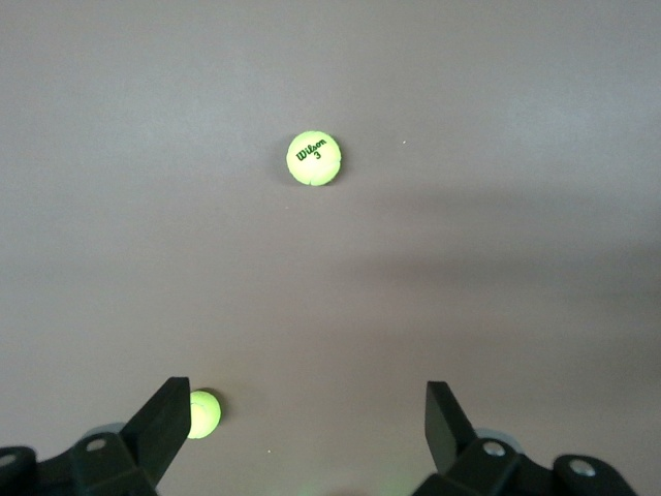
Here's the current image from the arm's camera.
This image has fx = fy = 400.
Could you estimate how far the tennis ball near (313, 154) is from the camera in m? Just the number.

0.484

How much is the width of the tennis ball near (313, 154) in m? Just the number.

0.066

